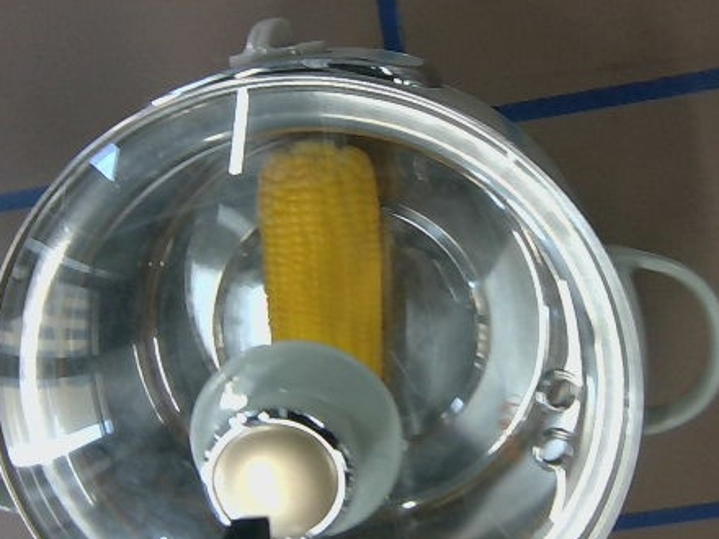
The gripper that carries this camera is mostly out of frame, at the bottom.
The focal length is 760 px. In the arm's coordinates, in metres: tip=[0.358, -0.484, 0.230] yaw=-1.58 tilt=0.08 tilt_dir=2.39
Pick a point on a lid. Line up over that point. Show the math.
Lid: pixel (358, 214)
Going straight down, the gripper lands at: (490, 319)
Error right in the picture ≈ -0.051 m
Error up in the picture ≈ 0.051 m
Picture right, in the arm's axes = (cos(yaw), sin(yaw)) = (cos(-1.58), sin(-1.58)) = (-0.009, -1.000)
Picture up, in the arm's axes = (-sin(yaw), cos(yaw)) = (1.000, -0.009)
Move = error right * picture right + error up * picture up = -0.051 * (-0.009, -1.000) + 0.051 * (1.000, -0.009) = (0.051, 0.051) m
Goal = tip + move = (0.358, -0.484) + (0.051, 0.051) = (0.409, -0.433) m
Distance to move = sqrt(0.051^2 + 0.051^2) = 0.072 m
Lined up already (within 0.02 m)? 0.072 >= 0.02, so no
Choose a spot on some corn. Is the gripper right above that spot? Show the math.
Corn: pixel (317, 190)
Going straight down, the gripper lands at: (490, 319)
Error right in the picture ≈ -0.067 m
Error up in the picture ≈ 0.060 m
Picture right, in the arm's axes = (cos(yaw), sin(yaw)) = (cos(-1.58), sin(-1.58)) = (-0.009, -1.000)
Picture up, in the arm's axes = (-sin(yaw), cos(yaw)) = (1.000, -0.009)
Move = error right * picture right + error up * picture up = -0.067 * (-0.009, -1.000) + 0.060 * (1.000, -0.009) = (0.061, 0.066) m
Goal = tip + move = (0.358, -0.484) + (0.061, 0.066) = (0.419, -0.418) m
Distance to move = sqrt(0.061^2 + 0.066^2) = 0.090 m
Lined up (within 0.02 m)? 0.090 >= 0.02, so no
